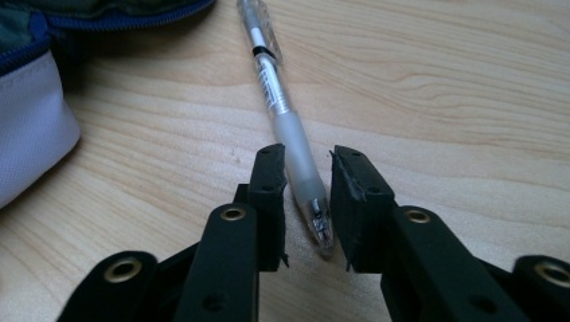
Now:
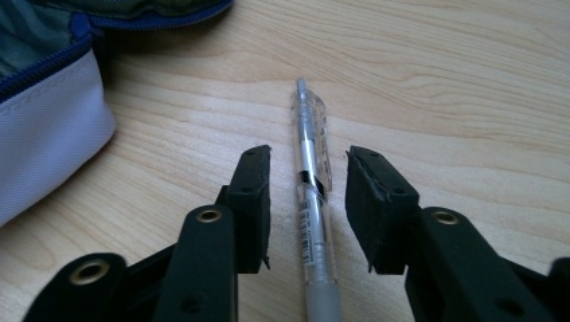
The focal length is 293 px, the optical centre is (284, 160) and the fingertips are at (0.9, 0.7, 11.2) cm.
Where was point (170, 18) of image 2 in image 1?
[137, 17]
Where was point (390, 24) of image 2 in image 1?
[386, 20]
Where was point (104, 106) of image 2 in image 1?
[64, 111]
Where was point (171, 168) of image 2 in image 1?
[137, 180]
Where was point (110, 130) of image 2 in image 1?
[74, 138]
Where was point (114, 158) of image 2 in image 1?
[78, 170]
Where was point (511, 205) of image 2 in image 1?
[521, 223]
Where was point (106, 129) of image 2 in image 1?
[68, 137]
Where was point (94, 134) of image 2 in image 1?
[54, 142]
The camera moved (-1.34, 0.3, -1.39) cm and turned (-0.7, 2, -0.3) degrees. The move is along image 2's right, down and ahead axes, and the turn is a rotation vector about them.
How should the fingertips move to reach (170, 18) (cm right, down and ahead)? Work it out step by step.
Same point in image 1: (137, 17)
Lens distortion: small
Corrected for the turn = (137, 17) rotated by (0.7, -2, 0.3) degrees = (124, 9)
Shift in x = 124 - 170 = -46 px
Pixels from centre = 124 - 284 = -160 px
Depth = (focal length * move right - pixels from centre * move ahead) / shift = (293 * (-1.34) - (-160) * (-1.39)) / (-46) = (-392.62 - 222.4) / (-46) = -615.02 / (-46) = 13.4 cm
Right of the camera = (x - centre x) * depth / focal length = (170 - 284) * 13.4 / 293 = -5.2 cm
Down from the camera = (y - centre y) * depth / focal length = (18 - 160) * 13.4 / 293 = -6.5 cm
Offset = (right, down, depth) - fingertips = (-5.2, -6.5, 13.4) - (0.9, 0.7, 11.2) = (-6.1, -7.2, 2.2) cm
Would closing now pinch that exact spot? no
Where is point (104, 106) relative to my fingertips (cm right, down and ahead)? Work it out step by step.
Same point in image 1: (64, 111)
Lens distortion: small
Corrected for the turn = (64, 111) rotated by (0.7, -2, 0.3) degrees = (47, 105)
Shift in x = 47 - 104 = -57 px
Pixels from centre = 47 - 284 = -237 px
Depth = (focal length * move right - pixels from centre * move ahead) / shift = (293 * (-1.34) - (-237) * (-1.39)) / (-57) = (-392.62 - 329.43) / (-57) = -722.05 / (-57) = 12.7 cm
Right of the camera = (x - centre x) * depth / focal length = (104 - 284) * 12.7 / 293 = -7.8 cm
Down from the camera = (y - centre y) * depth / focal length = (106 - 160) * 12.7 / 293 = -2.3 cm
Offset = (right, down, depth) - fingertips = (-7.8, -2.3, 12.7) - (0.9, 0.7, 11.2) = (-8.7, -3.0, 1.5) cm
Would closing now pinch that exact spot? no
